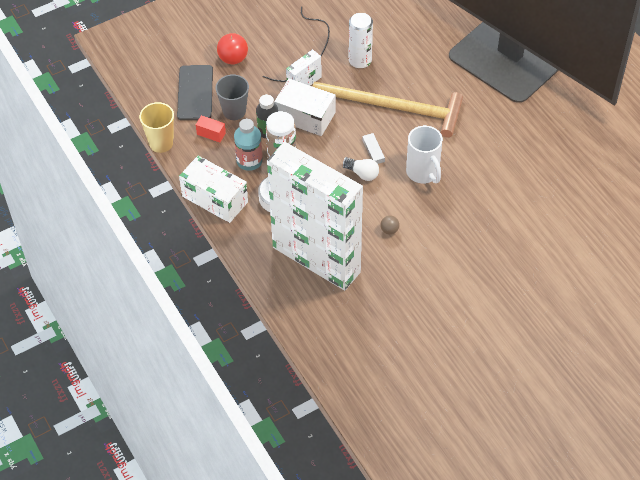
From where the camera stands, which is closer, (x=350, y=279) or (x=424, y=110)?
(x=350, y=279)

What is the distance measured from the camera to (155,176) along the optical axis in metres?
4.069

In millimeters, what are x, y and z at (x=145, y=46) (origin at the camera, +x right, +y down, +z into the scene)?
(-404, -448, 3230)

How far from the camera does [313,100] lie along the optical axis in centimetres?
305.0

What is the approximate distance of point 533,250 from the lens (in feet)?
9.510

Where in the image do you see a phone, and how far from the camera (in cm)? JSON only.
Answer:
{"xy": [195, 92], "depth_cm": 313.9}

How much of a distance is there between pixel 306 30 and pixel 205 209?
0.554 m

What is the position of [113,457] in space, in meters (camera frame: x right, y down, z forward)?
(-0.527, 0.555, 3.562)

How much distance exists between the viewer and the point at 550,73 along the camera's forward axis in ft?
10.362

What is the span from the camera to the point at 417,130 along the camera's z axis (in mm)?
2953

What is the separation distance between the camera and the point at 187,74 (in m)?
3.170

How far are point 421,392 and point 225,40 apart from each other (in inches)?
37.79

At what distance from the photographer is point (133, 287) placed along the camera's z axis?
7.717 feet

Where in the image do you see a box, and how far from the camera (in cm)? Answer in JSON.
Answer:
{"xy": [315, 215], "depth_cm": 269.9}

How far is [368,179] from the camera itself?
2982 mm

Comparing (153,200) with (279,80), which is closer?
(279,80)

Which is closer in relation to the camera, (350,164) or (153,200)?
(350,164)

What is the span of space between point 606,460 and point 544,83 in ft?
3.054

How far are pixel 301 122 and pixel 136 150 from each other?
3.839ft
